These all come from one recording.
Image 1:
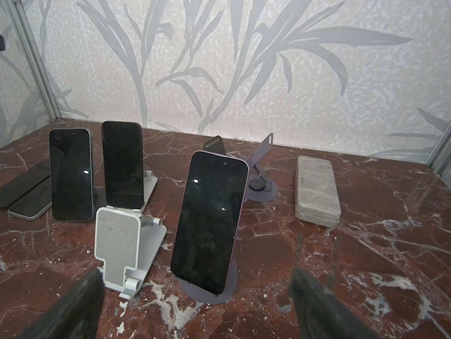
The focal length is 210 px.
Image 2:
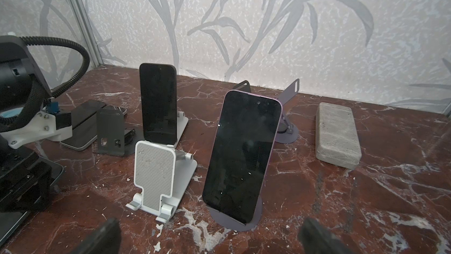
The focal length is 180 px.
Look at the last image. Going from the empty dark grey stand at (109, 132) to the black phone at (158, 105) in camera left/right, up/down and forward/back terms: 92 millimeters to the right, 50 millimeters up and 2 millimeters forward.
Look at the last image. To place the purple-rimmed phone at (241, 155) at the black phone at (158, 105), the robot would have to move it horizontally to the left in the image.
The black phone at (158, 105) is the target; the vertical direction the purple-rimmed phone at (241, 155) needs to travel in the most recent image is up.
